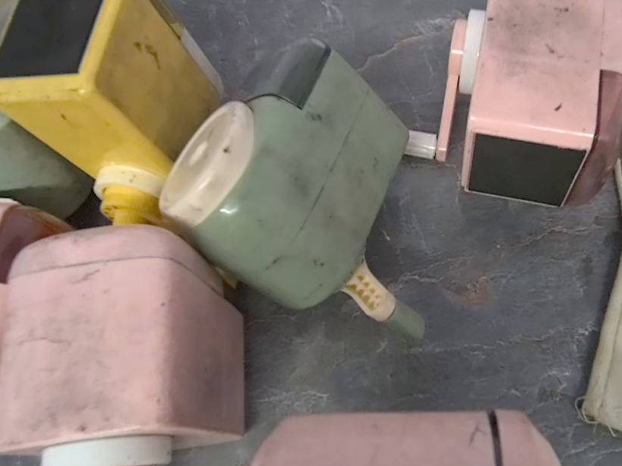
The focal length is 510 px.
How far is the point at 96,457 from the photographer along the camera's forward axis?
0.154 meters

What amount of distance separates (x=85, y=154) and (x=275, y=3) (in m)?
0.144

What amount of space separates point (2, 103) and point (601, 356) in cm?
24.3

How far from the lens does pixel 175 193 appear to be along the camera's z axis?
19.0cm

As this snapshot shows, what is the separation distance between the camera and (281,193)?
0.597 feet

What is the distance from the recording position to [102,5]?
0.203 meters

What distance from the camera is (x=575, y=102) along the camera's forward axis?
0.616 feet

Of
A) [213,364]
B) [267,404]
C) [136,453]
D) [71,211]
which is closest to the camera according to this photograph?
[136,453]

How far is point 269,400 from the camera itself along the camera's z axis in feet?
0.716

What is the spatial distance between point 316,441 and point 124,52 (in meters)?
0.159

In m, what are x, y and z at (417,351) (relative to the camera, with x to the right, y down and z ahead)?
(0.047, 0.048, 0.215)

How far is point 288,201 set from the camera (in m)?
0.183

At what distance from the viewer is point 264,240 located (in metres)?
0.184

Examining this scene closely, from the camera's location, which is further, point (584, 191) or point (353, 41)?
point (353, 41)

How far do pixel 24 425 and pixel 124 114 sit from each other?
4.06 inches

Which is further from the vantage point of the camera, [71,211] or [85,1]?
[71,211]

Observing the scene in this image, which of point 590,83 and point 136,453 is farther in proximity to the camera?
point 590,83

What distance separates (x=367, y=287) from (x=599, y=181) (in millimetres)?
107

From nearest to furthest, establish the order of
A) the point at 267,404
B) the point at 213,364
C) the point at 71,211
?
1. the point at 213,364
2. the point at 267,404
3. the point at 71,211

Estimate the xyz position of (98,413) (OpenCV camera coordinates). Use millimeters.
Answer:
(-58, 48, 153)

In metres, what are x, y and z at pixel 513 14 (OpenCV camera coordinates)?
(0.086, -0.085, 0.210)

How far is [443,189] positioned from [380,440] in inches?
6.65

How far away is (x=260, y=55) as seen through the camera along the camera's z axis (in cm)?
29.7
